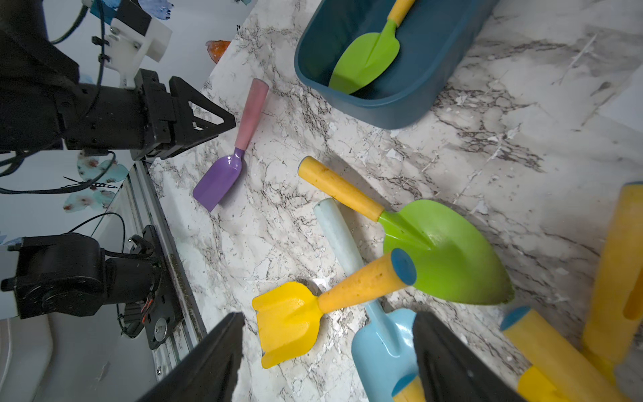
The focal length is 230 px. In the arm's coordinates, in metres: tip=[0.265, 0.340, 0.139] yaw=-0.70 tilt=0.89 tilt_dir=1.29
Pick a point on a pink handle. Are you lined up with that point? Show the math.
Pink handle: at (258, 94)
Spot straight below the gripper: (390, 303)
Error right in the picture: about -0.161 m
Error up in the picture: about 0.263 m
Picture right, in the arm's axes = (cos(yaw), sin(yaw)) = (cos(-0.70), sin(-0.70)) = (0.765, -0.644)
Picture up, in the arm's axes = (-sin(yaw), cos(yaw)) = (0.644, 0.765)
Move = error right * picture right + error up * picture up = -0.161 * (0.765, -0.644) + 0.263 * (0.644, 0.765) = (0.046, 0.305) m
Goal = tip + move = (0.265, 0.340) + (0.046, 0.305) = (0.311, 0.645) m
Length of the move = sqrt(0.046^2 + 0.305^2) = 0.308 m
Lined up (within 0.02 m)? 0.308 >= 0.02, so no
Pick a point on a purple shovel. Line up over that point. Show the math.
Purple shovel: at (222, 175)
Spot straight below the gripper: (390, 303)
Error right in the picture: about -0.238 m
Error up in the picture: about 0.163 m
Picture right, in the arm's axes = (cos(yaw), sin(yaw)) = (cos(-0.70), sin(-0.70)) = (0.765, -0.644)
Picture up, in the arm's axes = (-sin(yaw), cos(yaw)) = (0.644, 0.765)
Move = error right * picture right + error up * picture up = -0.238 * (0.765, -0.644) + 0.163 * (0.644, 0.765) = (-0.077, 0.278) m
Goal = tip + move = (0.265, 0.340) + (-0.077, 0.278) = (0.188, 0.618) m
Length of the move = sqrt((-0.077)^2 + 0.278^2) = 0.288 m
Lined up before the move (within 0.02 m)? 0.288 >= 0.02, so no
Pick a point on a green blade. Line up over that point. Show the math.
Green blade: at (367, 57)
Spot straight below the gripper: (390, 303)
Error right in the picture: about 0.001 m
Error up in the picture: about 0.257 m
Picture right, in the arm's axes = (cos(yaw), sin(yaw)) = (cos(-0.70), sin(-0.70)) = (0.765, -0.644)
Picture up, in the arm's axes = (-sin(yaw), cos(yaw)) = (0.644, 0.765)
Move = error right * picture right + error up * picture up = 0.001 * (0.765, -0.644) + 0.257 * (0.644, 0.765) = (0.166, 0.196) m
Goal = tip + move = (0.265, 0.340) + (0.166, 0.196) = (0.431, 0.536) m
Length of the move = sqrt(0.166^2 + 0.196^2) = 0.257 m
Lined up before the move (within 0.02 m)? 0.257 >= 0.02, so no
